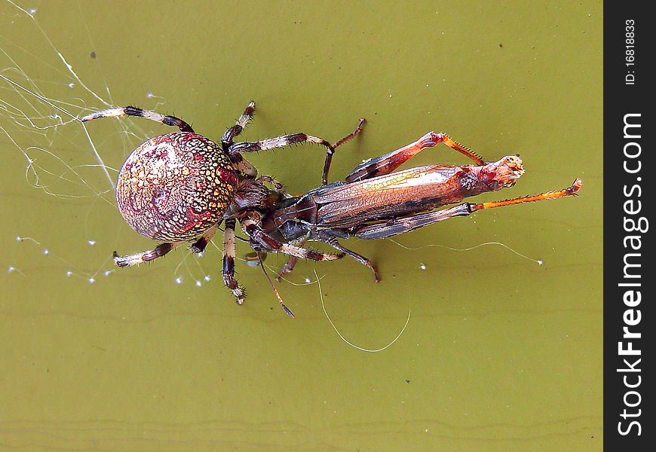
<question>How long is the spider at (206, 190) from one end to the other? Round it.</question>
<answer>3 cm</answer>
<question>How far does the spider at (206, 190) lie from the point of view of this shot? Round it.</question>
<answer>7 cm</answer>
